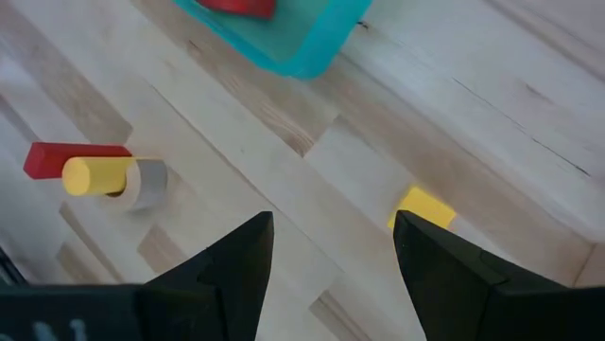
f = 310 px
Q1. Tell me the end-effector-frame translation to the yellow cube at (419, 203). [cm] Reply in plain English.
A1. You'd move 6.5 centimetres right, 3.7 centimetres down and 9.2 centimetres forward.

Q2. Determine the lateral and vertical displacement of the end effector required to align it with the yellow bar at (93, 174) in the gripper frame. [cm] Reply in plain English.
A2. To center the yellow bar at (93, 174) on the tool axis, the gripper moves 17.2 centimetres left and 2.6 centimetres down.

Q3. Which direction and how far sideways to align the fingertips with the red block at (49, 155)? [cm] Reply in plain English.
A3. My estimate is 20.1 centimetres left.

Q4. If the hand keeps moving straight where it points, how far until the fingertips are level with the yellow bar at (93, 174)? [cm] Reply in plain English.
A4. 11.5 centimetres more.

